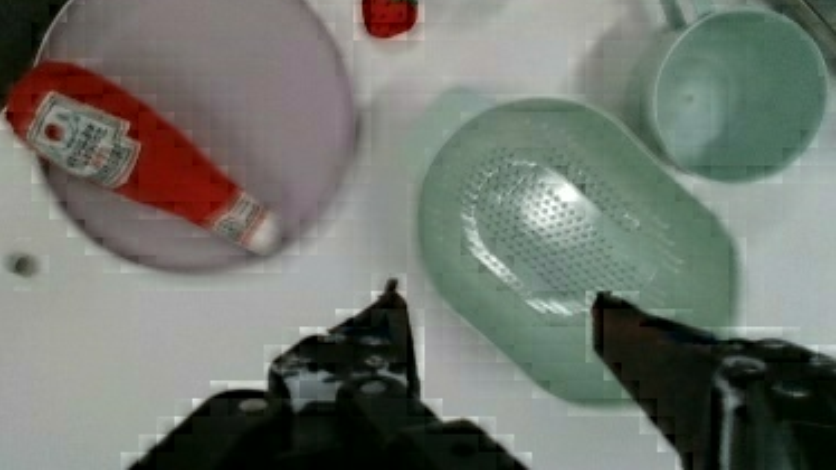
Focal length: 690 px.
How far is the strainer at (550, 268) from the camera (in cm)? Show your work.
True size ≈ 18.1 cm
Edge pixels: (486, 333), (655, 163)
Size in the image = √((655 - 486)² + (333 - 163)²) = 240 px
Distance = focal length · true size / size in the image = 690 · 18.1 / 240 = 52.0 cm
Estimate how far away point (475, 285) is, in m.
0.540
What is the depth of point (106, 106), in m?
0.513
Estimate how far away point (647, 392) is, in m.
0.157
